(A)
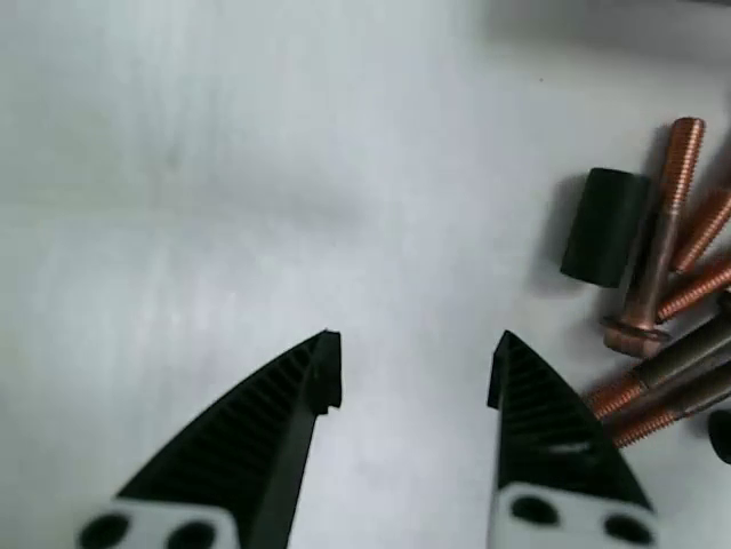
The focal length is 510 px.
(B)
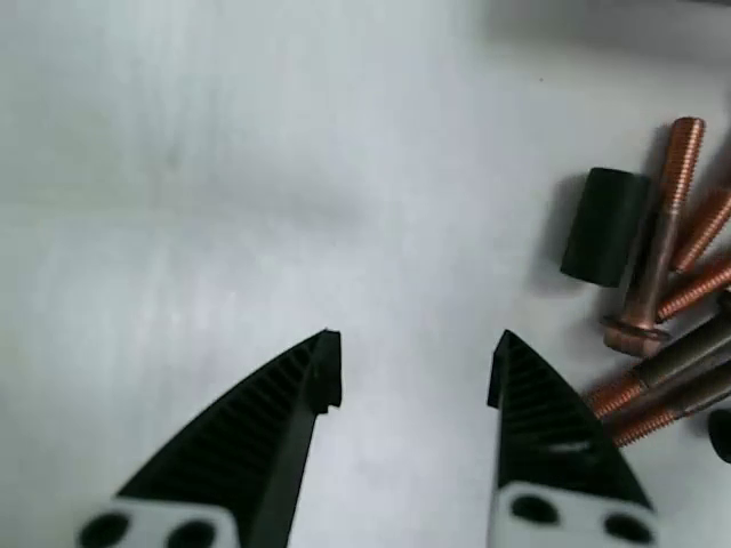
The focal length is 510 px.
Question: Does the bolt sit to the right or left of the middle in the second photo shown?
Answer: right

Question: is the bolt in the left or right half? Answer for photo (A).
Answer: right

